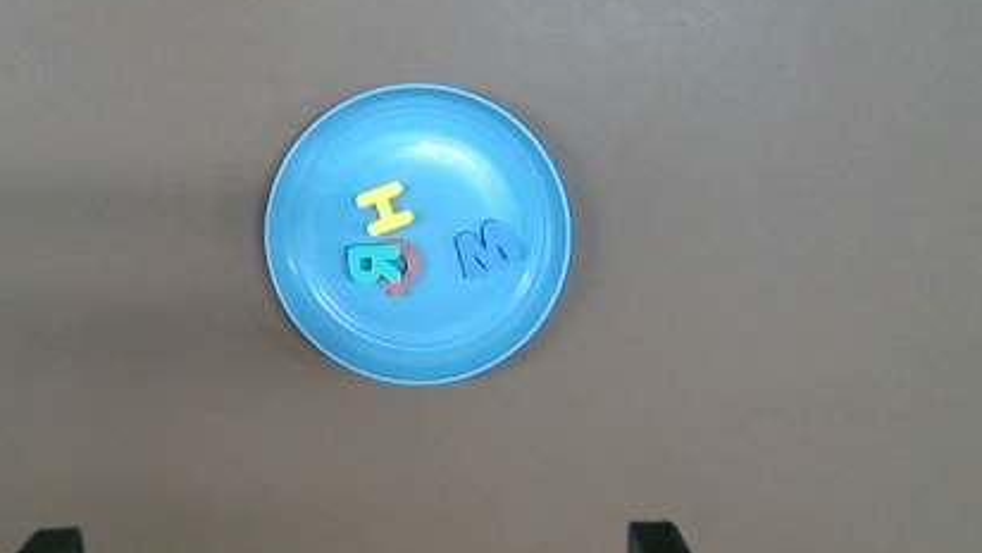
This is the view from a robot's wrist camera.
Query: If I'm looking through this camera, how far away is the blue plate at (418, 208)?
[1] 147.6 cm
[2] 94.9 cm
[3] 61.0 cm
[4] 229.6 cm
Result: [3]
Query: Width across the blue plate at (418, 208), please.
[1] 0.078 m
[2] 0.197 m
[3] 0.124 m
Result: [2]
